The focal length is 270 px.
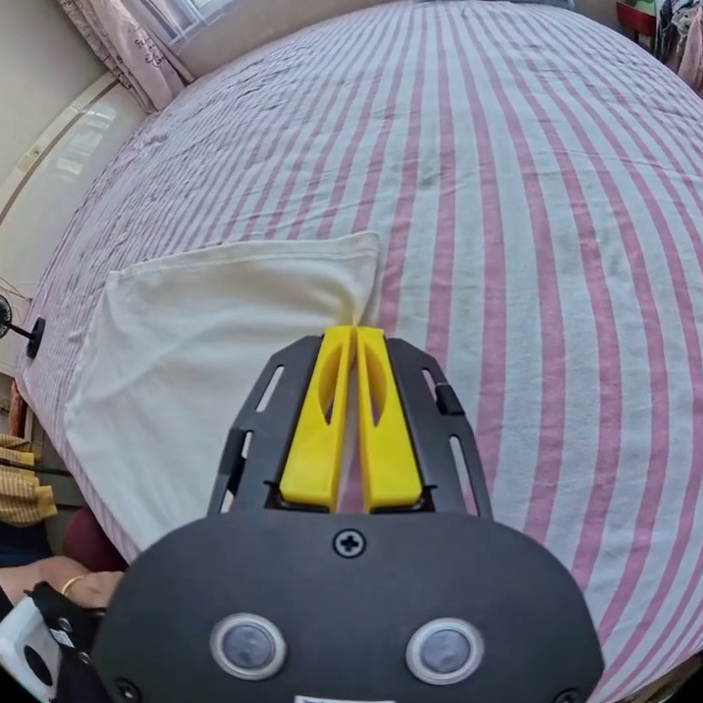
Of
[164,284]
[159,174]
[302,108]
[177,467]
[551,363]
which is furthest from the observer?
[159,174]

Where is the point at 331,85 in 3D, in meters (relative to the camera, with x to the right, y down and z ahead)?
(-0.041, -0.534, 0.396)

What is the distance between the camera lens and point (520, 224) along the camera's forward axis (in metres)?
0.189

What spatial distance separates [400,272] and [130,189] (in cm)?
113.6

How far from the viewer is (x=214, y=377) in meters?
0.250

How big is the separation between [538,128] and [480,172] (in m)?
0.117

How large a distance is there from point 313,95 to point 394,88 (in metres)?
0.189

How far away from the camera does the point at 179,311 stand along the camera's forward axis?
30.0 cm

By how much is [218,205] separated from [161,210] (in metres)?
0.245

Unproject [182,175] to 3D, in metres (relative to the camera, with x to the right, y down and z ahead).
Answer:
(-0.426, -0.430, 0.521)

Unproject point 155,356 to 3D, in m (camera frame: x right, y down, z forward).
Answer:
(-0.241, 0.011, 0.290)

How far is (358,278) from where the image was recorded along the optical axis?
0.221 metres

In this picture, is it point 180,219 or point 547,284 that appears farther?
point 180,219

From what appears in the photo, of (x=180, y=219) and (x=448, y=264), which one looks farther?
(x=180, y=219)

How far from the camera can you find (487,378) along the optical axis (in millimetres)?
173

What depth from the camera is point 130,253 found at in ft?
1.625

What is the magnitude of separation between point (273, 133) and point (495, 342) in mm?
515

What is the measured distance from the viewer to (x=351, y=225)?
0.255 m

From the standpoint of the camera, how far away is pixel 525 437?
0.152m

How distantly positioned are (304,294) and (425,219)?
0.422 feet

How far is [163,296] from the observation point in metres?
0.320

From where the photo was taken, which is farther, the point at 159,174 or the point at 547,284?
the point at 159,174

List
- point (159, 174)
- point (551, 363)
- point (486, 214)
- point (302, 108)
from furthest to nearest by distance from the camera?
point (159, 174) → point (302, 108) → point (486, 214) → point (551, 363)
